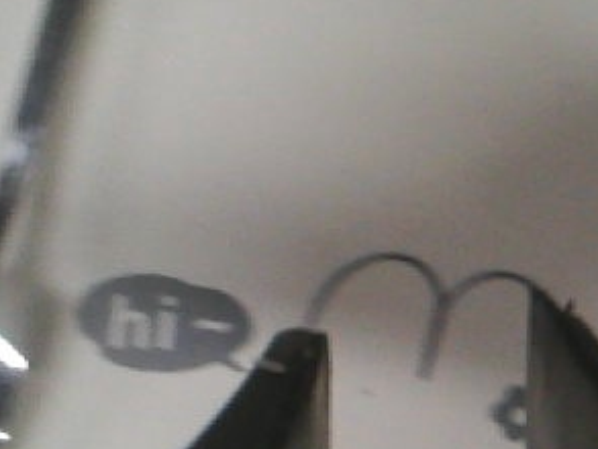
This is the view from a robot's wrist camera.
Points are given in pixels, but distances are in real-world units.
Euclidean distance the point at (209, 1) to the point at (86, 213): 0.045 m.
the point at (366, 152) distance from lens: 0.189 m.
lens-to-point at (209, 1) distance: 0.184 m.
